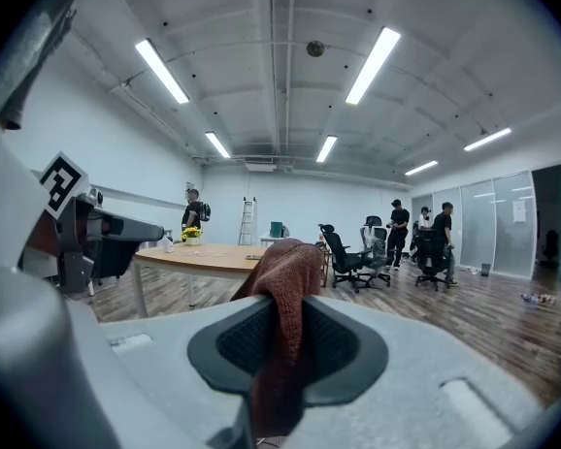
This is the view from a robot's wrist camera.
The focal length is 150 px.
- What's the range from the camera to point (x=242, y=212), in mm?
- 4802 mm
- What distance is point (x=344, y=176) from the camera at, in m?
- 4.45 m
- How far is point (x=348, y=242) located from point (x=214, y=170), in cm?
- 534 cm
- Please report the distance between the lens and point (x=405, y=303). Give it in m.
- 1.41 m
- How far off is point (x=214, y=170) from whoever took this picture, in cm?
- 491 cm
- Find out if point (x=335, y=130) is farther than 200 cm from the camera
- Yes
